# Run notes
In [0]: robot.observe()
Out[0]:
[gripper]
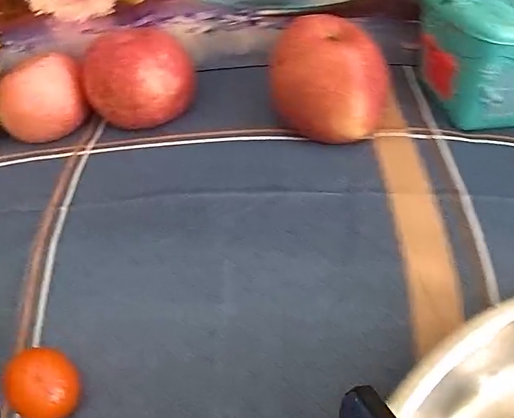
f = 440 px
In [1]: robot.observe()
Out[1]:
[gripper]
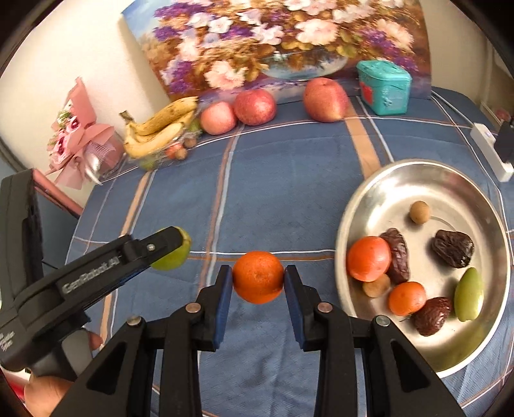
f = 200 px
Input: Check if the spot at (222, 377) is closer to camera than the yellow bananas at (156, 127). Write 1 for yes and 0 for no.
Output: 1
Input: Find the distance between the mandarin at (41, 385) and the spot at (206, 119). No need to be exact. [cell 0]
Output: Around 20 centimetres.
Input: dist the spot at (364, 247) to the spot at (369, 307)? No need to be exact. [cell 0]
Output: Around 3 centimetres.
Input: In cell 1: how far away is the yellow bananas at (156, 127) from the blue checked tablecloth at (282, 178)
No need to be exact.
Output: Looks like 31 centimetres.
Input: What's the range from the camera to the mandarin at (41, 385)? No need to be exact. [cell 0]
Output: Depth: 16 centimetres.
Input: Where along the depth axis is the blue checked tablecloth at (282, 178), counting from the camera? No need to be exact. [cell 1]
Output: Looks like 26 centimetres.
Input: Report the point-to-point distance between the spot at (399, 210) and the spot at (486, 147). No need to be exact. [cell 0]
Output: I'd say 10 centimetres.
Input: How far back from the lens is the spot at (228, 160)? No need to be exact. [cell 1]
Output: Close to 31 centimetres.
